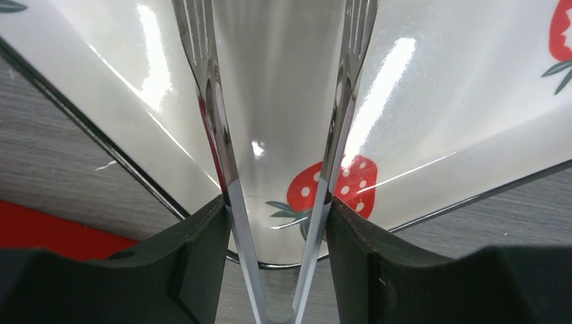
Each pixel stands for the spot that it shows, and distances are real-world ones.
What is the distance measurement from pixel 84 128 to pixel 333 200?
0.386ft

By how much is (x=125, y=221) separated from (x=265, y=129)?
0.360ft

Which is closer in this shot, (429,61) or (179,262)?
(179,262)

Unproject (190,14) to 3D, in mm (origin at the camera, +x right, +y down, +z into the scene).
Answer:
(-34, -55, 106)

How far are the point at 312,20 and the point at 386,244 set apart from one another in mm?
87

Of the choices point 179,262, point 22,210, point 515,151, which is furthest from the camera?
point 22,210

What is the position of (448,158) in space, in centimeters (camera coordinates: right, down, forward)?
(8.4, -0.3, 14.7)

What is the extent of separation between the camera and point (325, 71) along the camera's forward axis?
125mm

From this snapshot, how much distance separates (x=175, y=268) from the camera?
7.2cm

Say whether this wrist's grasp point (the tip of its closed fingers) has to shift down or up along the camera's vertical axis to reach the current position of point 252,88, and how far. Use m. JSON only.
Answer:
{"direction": "up", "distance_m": 0.052}

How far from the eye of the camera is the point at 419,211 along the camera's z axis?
0.149 meters

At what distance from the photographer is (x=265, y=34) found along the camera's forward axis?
0.117m

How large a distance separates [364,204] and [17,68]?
16.8 centimetres

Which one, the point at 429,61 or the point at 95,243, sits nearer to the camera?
the point at 429,61

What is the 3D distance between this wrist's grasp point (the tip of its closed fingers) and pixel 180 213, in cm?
5.1

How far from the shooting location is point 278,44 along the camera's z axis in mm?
119

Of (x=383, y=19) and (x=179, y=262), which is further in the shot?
(x=383, y=19)

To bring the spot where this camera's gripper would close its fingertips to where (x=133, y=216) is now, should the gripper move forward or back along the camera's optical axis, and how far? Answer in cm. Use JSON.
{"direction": "forward", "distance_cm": 2.8}

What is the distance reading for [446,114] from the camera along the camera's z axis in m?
0.134

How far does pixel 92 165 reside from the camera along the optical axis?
157mm

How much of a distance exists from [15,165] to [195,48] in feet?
0.435

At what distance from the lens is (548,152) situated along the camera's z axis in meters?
0.142

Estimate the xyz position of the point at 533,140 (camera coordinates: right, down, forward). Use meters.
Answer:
(0.121, -0.012, 0.139)

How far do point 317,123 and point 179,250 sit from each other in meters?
0.086

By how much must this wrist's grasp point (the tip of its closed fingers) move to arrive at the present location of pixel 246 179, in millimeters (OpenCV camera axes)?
(-16, -11, 6)

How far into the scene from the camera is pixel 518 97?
12.9cm

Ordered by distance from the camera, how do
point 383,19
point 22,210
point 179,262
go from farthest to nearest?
point 22,210 > point 383,19 > point 179,262
